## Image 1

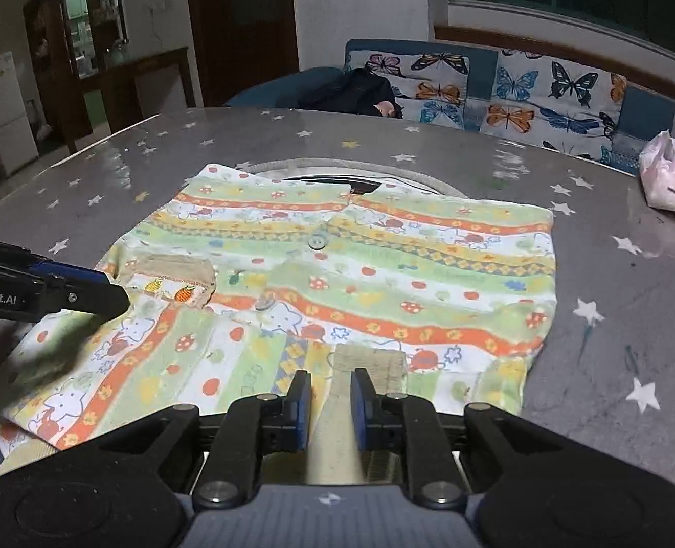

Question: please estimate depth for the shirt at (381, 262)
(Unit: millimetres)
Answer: The camera sees the shirt at (381, 262) at a depth of 254 mm.

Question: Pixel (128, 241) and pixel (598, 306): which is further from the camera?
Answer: Of pixel (128, 241) and pixel (598, 306), the one farther from the camera is pixel (128, 241).

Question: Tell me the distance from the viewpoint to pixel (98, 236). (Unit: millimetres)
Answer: As far as I can tell, pixel (98, 236) is 310 mm from the camera.

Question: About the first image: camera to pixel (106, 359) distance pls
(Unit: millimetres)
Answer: The depth of pixel (106, 359) is 169 mm.

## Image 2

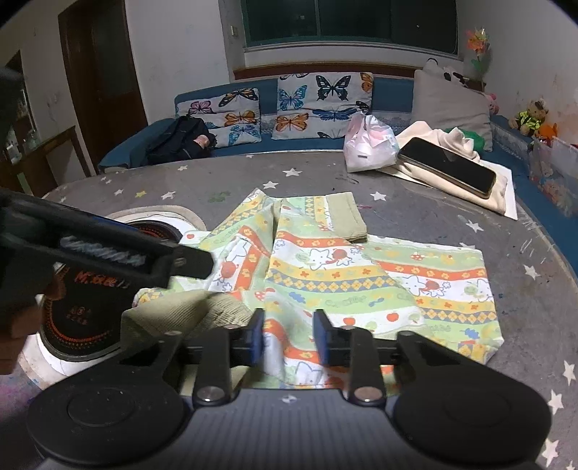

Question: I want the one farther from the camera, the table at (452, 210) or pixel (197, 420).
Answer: Checking the table at (452, 210) against pixel (197, 420), the farther from the camera turns out to be the table at (452, 210).

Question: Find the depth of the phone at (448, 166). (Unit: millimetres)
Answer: The range from the camera to the phone at (448, 166) is 359 mm.

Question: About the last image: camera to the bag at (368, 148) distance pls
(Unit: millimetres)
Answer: The camera sees the bag at (368, 148) at a depth of 378 mm.

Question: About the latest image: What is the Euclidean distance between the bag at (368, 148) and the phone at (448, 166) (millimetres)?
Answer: Measured point to point, the bag at (368, 148) and the phone at (448, 166) are 136 mm apart.

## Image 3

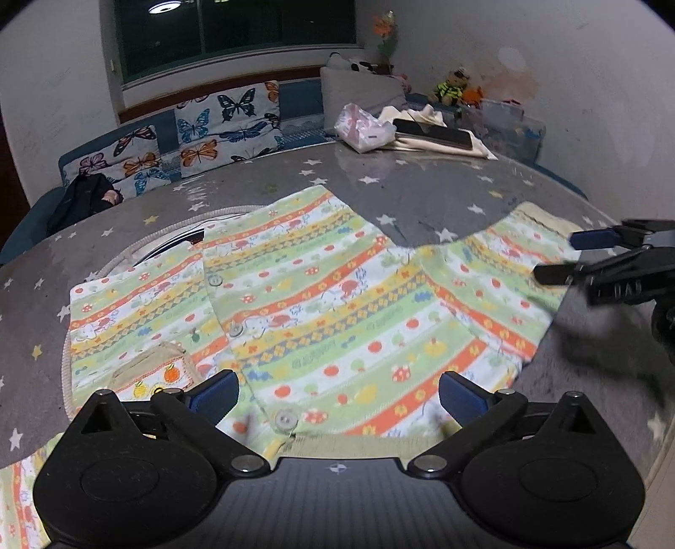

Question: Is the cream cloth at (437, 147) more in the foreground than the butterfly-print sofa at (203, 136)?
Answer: Yes

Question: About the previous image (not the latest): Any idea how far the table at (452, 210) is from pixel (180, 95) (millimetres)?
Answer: The actual distance between the table at (452, 210) and pixel (180, 95) is close to 1972 mm.

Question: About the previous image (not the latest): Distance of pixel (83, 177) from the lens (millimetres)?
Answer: Pixel (83, 177) sits 2190 mm from the camera.

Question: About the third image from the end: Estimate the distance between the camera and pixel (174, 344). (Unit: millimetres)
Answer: Pixel (174, 344) has a depth from the camera of 176 mm.

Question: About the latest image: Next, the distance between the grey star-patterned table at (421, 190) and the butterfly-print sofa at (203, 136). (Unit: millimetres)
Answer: The distance from the grey star-patterned table at (421, 190) to the butterfly-print sofa at (203, 136) is 1506 mm.

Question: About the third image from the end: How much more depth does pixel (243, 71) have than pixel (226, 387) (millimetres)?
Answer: Taking pixel (226, 387) as the reference, pixel (243, 71) is farther away by 2231 mm.

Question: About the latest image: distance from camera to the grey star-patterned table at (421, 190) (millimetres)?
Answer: The distance between the lens and the grey star-patterned table at (421, 190) is 397 mm.

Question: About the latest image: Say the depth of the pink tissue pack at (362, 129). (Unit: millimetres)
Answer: From where the picture was taken, the pink tissue pack at (362, 129) is about 488 mm away.

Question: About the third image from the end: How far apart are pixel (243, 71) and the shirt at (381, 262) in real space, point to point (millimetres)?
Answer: As the crow flies, pixel (243, 71) to the shirt at (381, 262) is 2667 mm.

